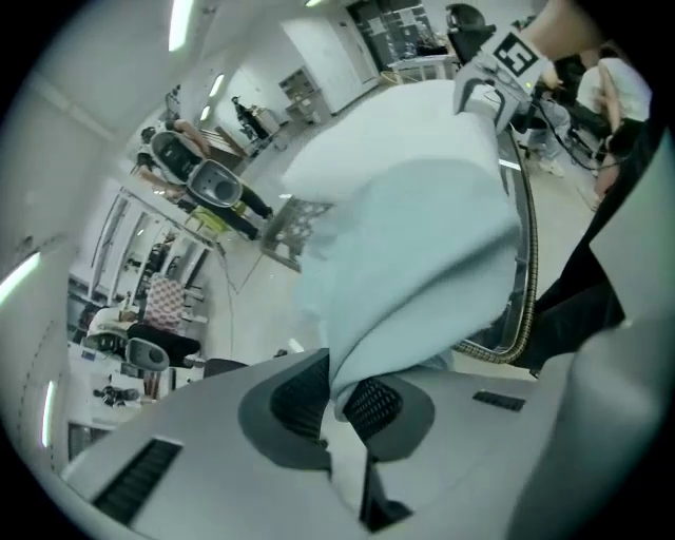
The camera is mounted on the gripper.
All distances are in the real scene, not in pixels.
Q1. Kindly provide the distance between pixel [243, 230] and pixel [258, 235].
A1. 0.7ft

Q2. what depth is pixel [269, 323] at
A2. Maybe 4.0ft.

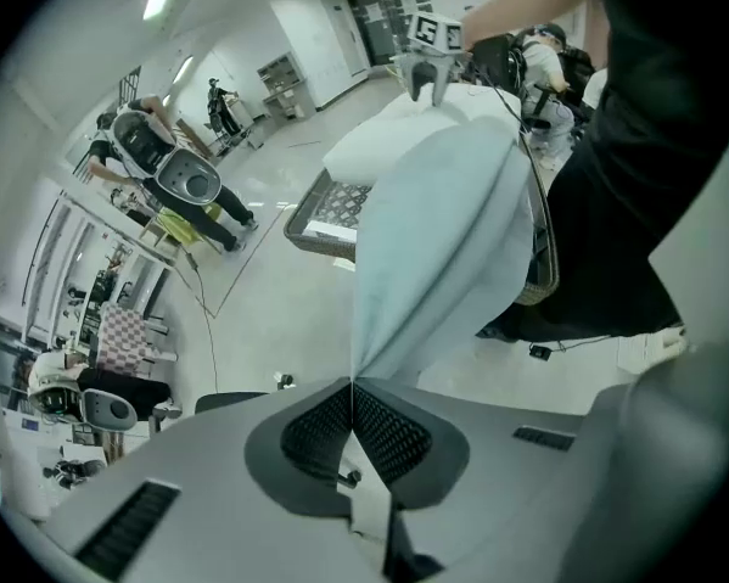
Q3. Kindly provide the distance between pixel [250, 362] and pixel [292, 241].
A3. 3.5ft

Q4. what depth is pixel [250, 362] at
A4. Maybe 3.6ft.

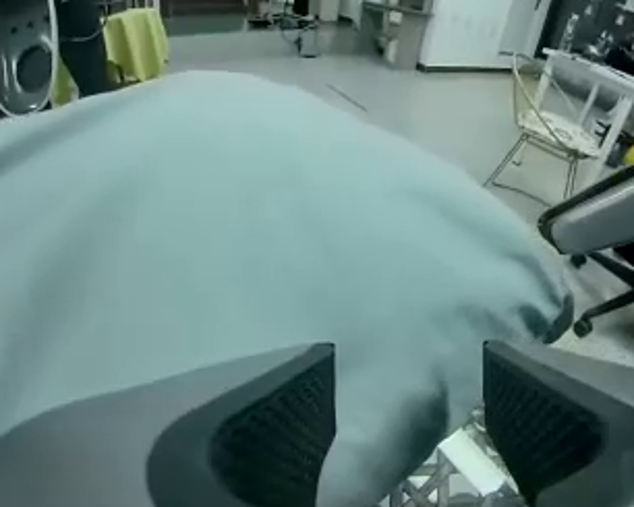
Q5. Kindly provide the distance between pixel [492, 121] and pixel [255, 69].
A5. 7.7ft

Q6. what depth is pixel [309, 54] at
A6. Maybe 11.1ft.

